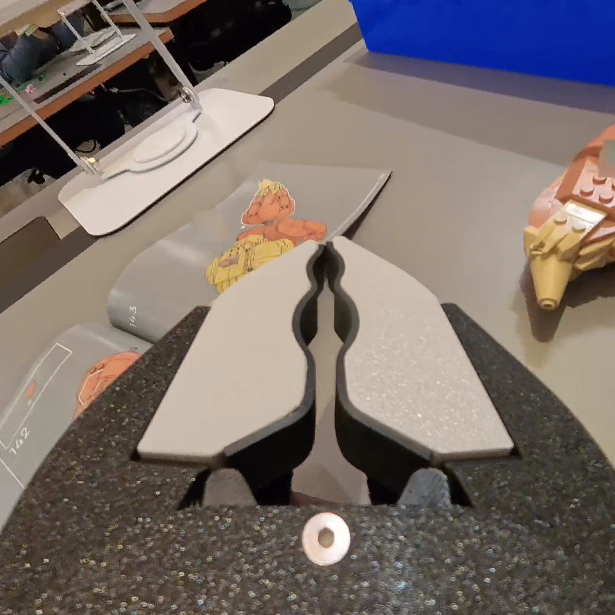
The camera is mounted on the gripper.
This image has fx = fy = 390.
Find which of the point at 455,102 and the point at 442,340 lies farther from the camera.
point at 455,102
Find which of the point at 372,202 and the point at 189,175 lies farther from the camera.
point at 189,175
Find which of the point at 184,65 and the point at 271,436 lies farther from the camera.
point at 184,65
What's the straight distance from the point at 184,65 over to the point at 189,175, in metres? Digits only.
1.744
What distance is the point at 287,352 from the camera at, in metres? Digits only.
0.084
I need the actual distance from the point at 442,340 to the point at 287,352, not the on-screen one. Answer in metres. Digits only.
0.034
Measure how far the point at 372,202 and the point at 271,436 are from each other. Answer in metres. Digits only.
0.218
